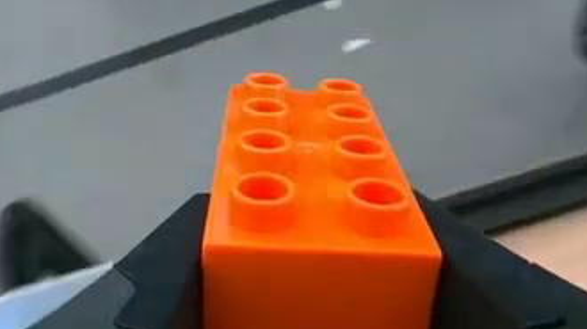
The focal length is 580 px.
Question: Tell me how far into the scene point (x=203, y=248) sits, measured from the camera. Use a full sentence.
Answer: In this image, the depth of point (x=203, y=248) is roughly 8.0 cm.

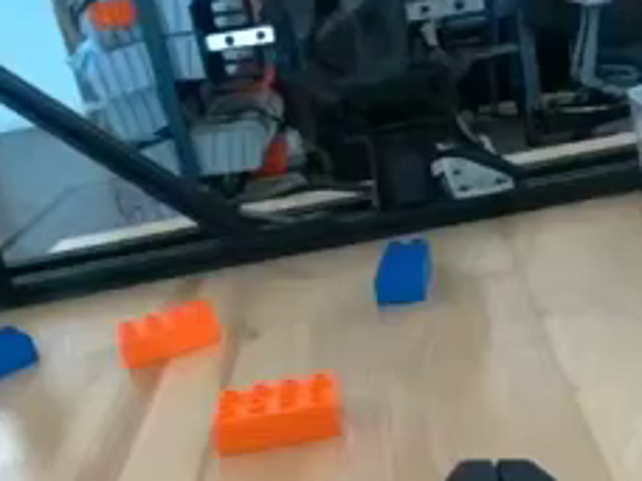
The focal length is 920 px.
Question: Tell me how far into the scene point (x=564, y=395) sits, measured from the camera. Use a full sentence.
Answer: In this image, the depth of point (x=564, y=395) is roughly 44.0 cm.

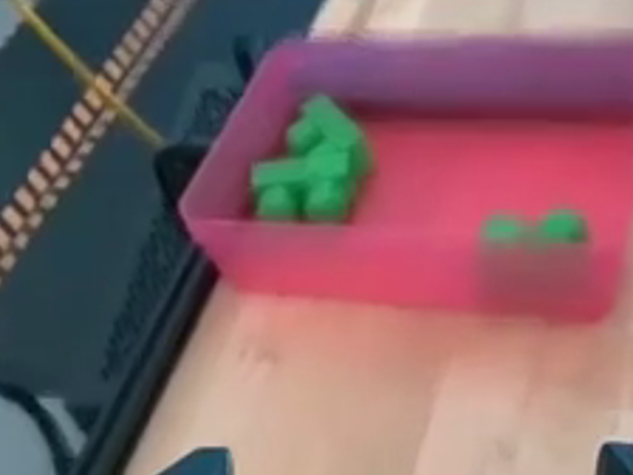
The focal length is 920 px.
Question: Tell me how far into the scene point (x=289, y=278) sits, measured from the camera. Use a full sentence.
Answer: In this image, the depth of point (x=289, y=278) is roughly 54.4 cm.

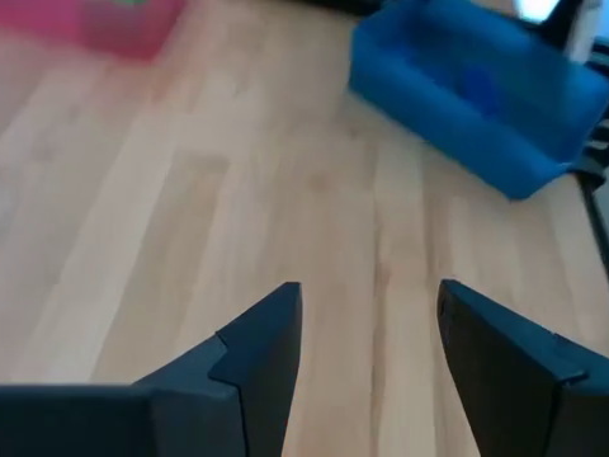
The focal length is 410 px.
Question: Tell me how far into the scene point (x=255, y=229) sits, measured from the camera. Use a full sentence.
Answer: In this image, the depth of point (x=255, y=229) is roughly 34.9 cm.

